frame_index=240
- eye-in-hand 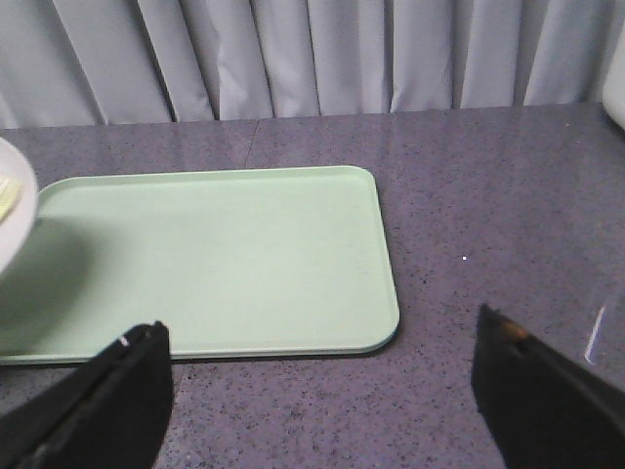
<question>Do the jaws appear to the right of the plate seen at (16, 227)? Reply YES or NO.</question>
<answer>YES</answer>
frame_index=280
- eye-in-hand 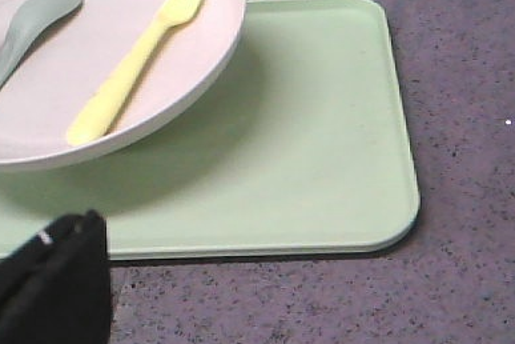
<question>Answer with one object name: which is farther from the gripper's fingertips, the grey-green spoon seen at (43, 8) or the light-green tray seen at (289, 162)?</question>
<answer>grey-green spoon</answer>
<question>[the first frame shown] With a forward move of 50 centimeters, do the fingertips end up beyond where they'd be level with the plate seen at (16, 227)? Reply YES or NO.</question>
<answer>YES</answer>
